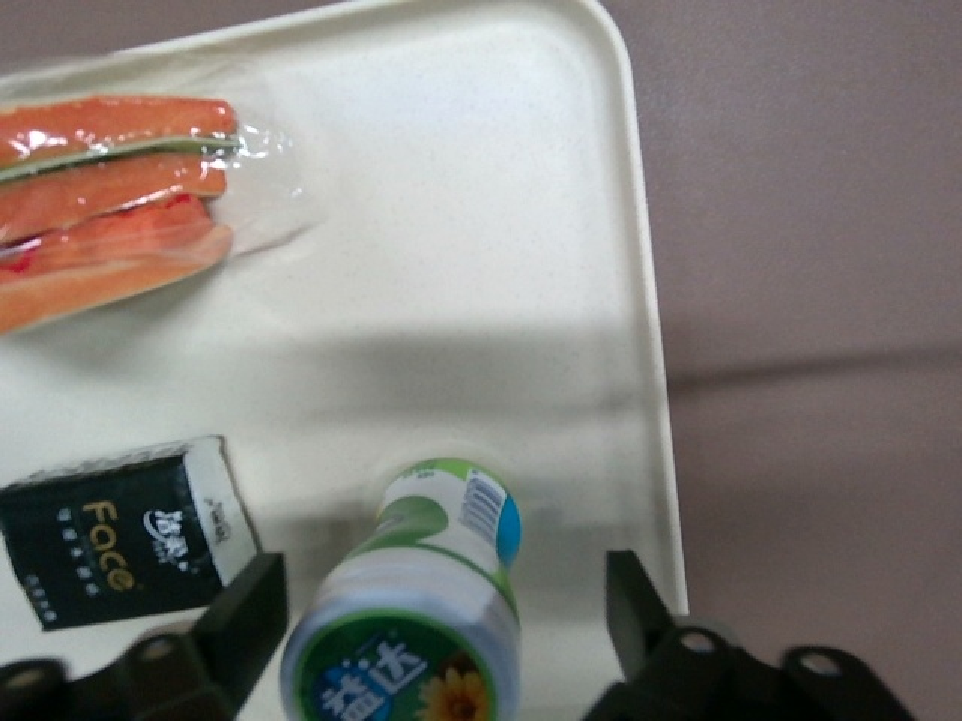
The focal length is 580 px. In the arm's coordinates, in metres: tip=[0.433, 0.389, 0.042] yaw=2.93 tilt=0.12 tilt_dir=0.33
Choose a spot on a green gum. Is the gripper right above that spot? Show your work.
Green gum: at (429, 615)
Where the gripper would land: (451, 560)
Offset right in the image ≈ 0.001 m
Offset up in the image ≈ 0.007 m, ignoring height (the point only appears below the landing spot because of the viewpoint)
Image right, in the arm's axes = (cos(yaw), sin(yaw)) = (cos(2.93), sin(2.93)) = (-0.978, 0.210)
Image up, in the arm's axes = (-sin(yaw), cos(yaw)) = (-0.210, -0.978)
Move = offset right × image right + offset up × image up = 0.001 × (-0.978, 0.210) + 0.007 × (-0.210, -0.978) = (-0.002, -0.007) m
Target = tip + move = (0.433, 0.389) + (-0.002, -0.007) = (0.431, 0.382) m
Length of the move = √((-0.002)² + (-0.007)²) = 0.007 m
Lined up (within 0.02 m)? 0.007 < 0.02, so yes
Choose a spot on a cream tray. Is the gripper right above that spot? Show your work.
Cream tray: at (495, 226)
Where the gripper would land: (451, 560)
Offset right in the image ≈ 0.010 m
Offset up in the image ≈ 0.089 m
Image right, in the arm's axes = (cos(yaw), sin(yaw)) = (cos(2.93), sin(2.93)) = (-0.978, 0.210)
Image up, in the arm's axes = (-sin(yaw), cos(yaw)) = (-0.210, -0.978)
Move = offset right × image right + offset up × image up = 0.010 × (-0.978, 0.210) + 0.089 × (-0.210, -0.978) = (-0.028, -0.085) m
Target = tip + move = (0.433, 0.389) + (-0.028, -0.085) = (0.405, 0.304) m
Length of the move = √((-0.028)² + (-0.085)²) = 0.089 m
Lined up (within 0.02 m)? 0.089 ≥ 0.02, so no
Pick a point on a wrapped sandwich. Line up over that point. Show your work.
Wrapped sandwich: at (105, 182)
Where the gripper would land: (451, 560)
Offset right in the image ≈ -0.085 m
Offset up in the image ≈ 0.101 m
Image right, in the arm's axes = (cos(yaw), sin(yaw)) = (cos(2.93), sin(2.93)) = (-0.978, 0.210)
Image up, in the arm's axes = (-sin(yaw), cos(yaw)) = (-0.210, -0.978)
Move = offset right × image right + offset up × image up = -0.085 × (-0.978, 0.210) + 0.101 × (-0.210, -0.978) = (0.062, -0.117) m
Target = tip + move = (0.433, 0.389) + (0.062, -0.117) = (0.495, 0.272) m
Length of the move = √(0.062² + (-0.117)²) = 0.132 m
Lined up to begin with (within 0.02 m)? 0.132 ≥ 0.02, so no
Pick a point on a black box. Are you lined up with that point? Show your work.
Black box: at (122, 549)
Where the gripper would land: (451, 560)
Offset right in the image ≈ -0.110 m
Offset up in the image ≈ -0.009 m
Image right, in the arm's axes = (cos(yaw), sin(yaw)) = (cos(2.93), sin(2.93)) = (-0.978, 0.210)
Image up, in the arm's axes = (-sin(yaw), cos(yaw)) = (-0.210, -0.978)
Move = offset right × image right + offset up × image up = -0.110 × (-0.978, 0.210) + (-0.009) × (-0.210, -0.978) = (0.109, -0.014) m
Target = tip + move = (0.433, 0.389) + (0.109, -0.014) = (0.542, 0.375) m
Length of the move = √(0.109² + (-0.014)²) = 0.110 m
Lined up (within 0.02 m)? 0.110 ≥ 0.02, so no
